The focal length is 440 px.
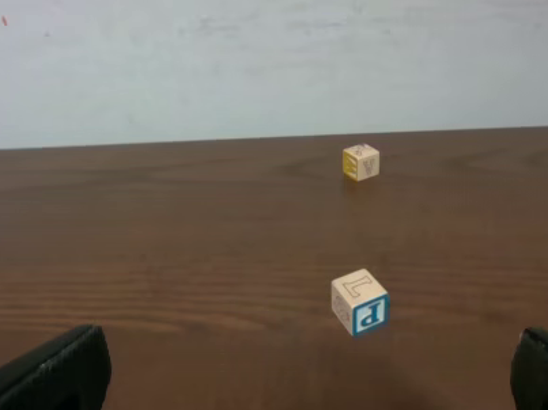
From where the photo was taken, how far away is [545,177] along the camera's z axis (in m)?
0.472

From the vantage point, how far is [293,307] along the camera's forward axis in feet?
1.126

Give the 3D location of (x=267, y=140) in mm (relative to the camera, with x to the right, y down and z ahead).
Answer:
(-8, -91, 623)

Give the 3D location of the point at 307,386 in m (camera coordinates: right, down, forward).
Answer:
(0.022, 0.116, 0.283)

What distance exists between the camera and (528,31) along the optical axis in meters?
0.557

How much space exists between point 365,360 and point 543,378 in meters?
0.226

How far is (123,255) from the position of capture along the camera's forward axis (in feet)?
1.380

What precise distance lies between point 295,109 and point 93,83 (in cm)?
29.2

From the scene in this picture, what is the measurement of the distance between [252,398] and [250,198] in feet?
0.807

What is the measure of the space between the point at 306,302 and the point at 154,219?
0.672 ft

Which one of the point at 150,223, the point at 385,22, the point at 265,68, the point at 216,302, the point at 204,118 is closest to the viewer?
the point at 216,302

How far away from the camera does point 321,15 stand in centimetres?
57.3

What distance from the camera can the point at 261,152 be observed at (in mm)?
589

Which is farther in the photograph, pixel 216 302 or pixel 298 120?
pixel 298 120

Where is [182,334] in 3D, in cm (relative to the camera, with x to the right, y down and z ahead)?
(-6.6, 9.5, 33.1)

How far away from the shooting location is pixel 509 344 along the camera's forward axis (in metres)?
0.291

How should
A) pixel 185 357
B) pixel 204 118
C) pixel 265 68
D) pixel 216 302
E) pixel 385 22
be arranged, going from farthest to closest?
pixel 204 118 → pixel 265 68 → pixel 385 22 → pixel 216 302 → pixel 185 357

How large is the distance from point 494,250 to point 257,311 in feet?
0.696

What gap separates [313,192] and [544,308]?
25.2 centimetres

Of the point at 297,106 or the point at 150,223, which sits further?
the point at 297,106

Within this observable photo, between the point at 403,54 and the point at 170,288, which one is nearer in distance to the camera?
the point at 170,288

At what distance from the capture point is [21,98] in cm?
66.6

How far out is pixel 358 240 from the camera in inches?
15.97
